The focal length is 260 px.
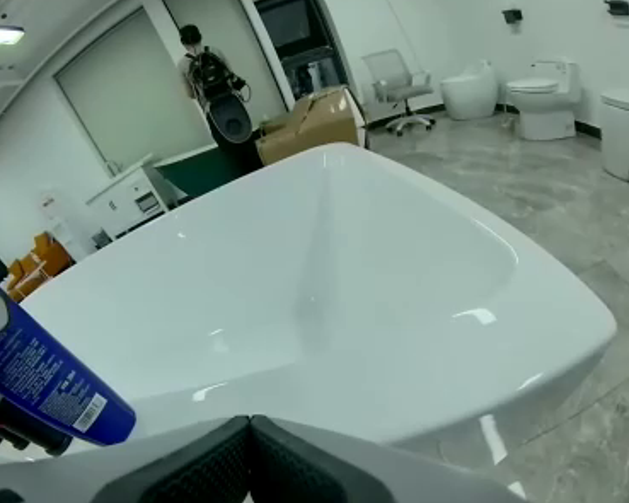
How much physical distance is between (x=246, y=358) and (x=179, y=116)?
3.44 metres

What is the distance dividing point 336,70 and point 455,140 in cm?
188.7

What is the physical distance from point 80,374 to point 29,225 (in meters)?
5.37

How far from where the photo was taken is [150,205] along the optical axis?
9.313 ft

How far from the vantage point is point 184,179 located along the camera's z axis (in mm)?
2641

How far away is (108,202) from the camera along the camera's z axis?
2.65m

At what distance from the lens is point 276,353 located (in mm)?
719

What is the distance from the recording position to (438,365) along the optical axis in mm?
151

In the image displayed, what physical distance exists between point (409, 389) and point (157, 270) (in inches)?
33.06

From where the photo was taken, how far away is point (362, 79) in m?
3.10

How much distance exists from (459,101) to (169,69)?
3.38 metres

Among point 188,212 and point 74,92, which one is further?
point 74,92

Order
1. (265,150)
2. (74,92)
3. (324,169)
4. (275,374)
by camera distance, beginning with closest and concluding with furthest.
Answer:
1. (275,374)
2. (324,169)
3. (265,150)
4. (74,92)

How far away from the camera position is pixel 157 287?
30.16 inches

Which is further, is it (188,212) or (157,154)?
(157,154)

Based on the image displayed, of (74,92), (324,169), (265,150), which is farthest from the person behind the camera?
(74,92)

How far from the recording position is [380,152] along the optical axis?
97.21 inches

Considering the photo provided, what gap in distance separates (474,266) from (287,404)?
0.21 metres

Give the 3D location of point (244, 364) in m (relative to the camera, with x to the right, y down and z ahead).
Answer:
(-0.206, 0.342, 0.715)

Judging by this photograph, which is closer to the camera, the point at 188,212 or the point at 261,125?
the point at 188,212

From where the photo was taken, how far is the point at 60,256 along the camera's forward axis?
3003 millimetres

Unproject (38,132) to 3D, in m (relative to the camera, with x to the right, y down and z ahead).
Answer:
(-3.782, -2.006, 2.352)

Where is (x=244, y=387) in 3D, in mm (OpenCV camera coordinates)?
(-51, 104, 173)
